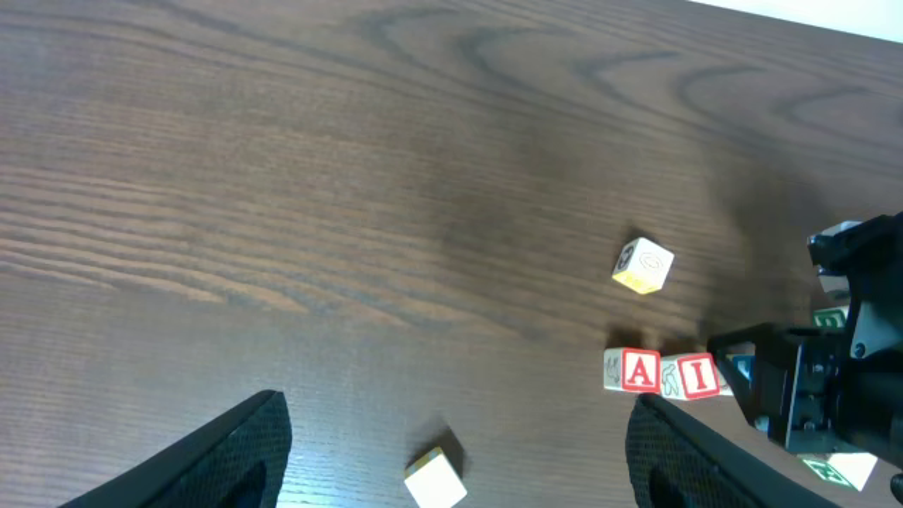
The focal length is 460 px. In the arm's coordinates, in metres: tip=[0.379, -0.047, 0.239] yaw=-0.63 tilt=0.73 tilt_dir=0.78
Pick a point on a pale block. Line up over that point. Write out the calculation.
Pale block: pixel (841, 470)
Spot straight below the gripper: (403, 388)
Error right in the picture ~ 0.316 m
Error up in the picture ~ -0.054 m
Picture right, in the arm's axes = (cos(yaw), sin(yaw)) = (cos(-0.63), sin(-0.63)) = (0.808, -0.589)
Picture up, in the arm's axes = (-sin(yaw), cos(yaw)) = (0.589, 0.808)
Move = error right * picture right + error up * picture up = 0.316 * (0.808, -0.589) + (-0.054) * (0.589, 0.808) = (0.224, -0.230) m
Target = tip + move = (0.379, -0.047) + (0.224, -0.230) = (0.603, -0.277) m
Length of the move = sqrt(0.224**2 + (-0.230)**2) = 0.321 m
Lined up already (within 0.02 m)? 0.321 >= 0.02, so no
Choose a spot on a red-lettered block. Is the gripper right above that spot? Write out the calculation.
Red-lettered block: pixel (631, 374)
Spot straight below the gripper: (403, 388)
Error right in the picture ~ 0.160 m
Error up in the picture ~ 0.011 m
Picture right, in the arm's axes = (cos(yaw), sin(yaw)) = (cos(-0.63), sin(-0.63)) = (0.808, -0.589)
Picture up, in the arm's axes = (-sin(yaw), cos(yaw)) = (0.589, 0.808)
Move = error right * picture right + error up * picture up = 0.160 * (0.808, -0.589) + 0.011 * (0.589, 0.808) = (0.136, -0.085) m
Target = tip + move = (0.379, -0.047) + (0.136, -0.085) = (0.515, -0.132) m
Length of the move = sqrt(0.136**2 + (-0.085)**2) = 0.160 m
Lined up (within 0.02 m)? 0.160 >= 0.02, so no
